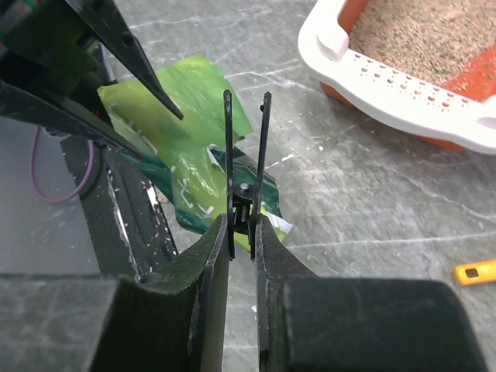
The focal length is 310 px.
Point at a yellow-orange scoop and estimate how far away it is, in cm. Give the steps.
Position in the image: (476, 273)
Edge pixels: (474, 262), (477, 283)
Apparent size = √((477 - 474)² + (283 - 262)²) = 21 px
Real size ≈ 2.3 cm
Distance = focal length · real size / apparent size = 310 · 2.3 / 21 = 34.0 cm
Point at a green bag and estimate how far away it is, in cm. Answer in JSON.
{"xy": [183, 151], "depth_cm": 26.5}
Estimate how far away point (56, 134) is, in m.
0.519
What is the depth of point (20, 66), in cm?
19.0
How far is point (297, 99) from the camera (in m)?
0.476
